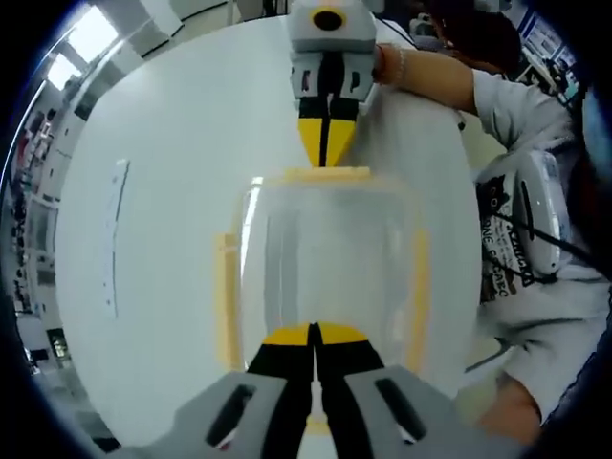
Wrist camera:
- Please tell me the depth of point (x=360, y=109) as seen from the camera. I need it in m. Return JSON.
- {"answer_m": 0.144}
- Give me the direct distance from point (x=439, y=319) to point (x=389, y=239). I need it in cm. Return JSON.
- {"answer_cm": 11.8}
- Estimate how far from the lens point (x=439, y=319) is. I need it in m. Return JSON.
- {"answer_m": 0.184}
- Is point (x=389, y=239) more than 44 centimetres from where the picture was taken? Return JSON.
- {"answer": false}
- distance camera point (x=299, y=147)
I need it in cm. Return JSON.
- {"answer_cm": 22.3}
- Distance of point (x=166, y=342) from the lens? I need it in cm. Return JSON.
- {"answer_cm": 19.3}
